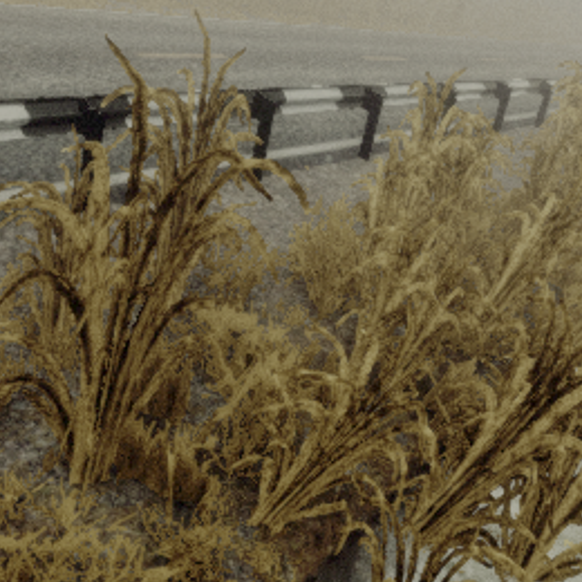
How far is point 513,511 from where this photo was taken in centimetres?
472

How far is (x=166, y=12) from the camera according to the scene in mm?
15805

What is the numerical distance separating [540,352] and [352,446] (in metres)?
0.98

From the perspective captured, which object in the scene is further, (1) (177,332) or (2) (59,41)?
(2) (59,41)

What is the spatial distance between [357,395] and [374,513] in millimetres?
1391

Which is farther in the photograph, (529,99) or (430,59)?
(430,59)

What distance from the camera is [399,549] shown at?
2.79m

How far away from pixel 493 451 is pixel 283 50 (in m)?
11.4

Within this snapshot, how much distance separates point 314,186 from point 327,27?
1255cm

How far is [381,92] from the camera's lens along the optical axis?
9.07m

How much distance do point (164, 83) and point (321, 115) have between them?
2159mm

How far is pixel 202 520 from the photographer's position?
3.44m

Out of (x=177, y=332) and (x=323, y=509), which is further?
(x=177, y=332)

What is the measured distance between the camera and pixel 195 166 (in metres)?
2.97

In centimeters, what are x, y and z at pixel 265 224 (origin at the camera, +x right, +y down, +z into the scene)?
(-21, -65, 678)

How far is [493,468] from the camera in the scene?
12.0 ft

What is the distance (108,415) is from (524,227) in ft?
9.50

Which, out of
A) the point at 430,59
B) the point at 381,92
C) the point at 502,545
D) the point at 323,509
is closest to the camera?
the point at 323,509

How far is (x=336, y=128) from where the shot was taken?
9.61m

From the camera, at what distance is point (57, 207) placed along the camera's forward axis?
2.90m

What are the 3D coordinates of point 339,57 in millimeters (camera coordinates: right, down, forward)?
(1008, -4864, 14243)

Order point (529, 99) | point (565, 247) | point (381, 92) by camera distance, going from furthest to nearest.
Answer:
point (529, 99)
point (381, 92)
point (565, 247)

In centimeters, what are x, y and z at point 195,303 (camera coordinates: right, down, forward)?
(-40, 3, 332)
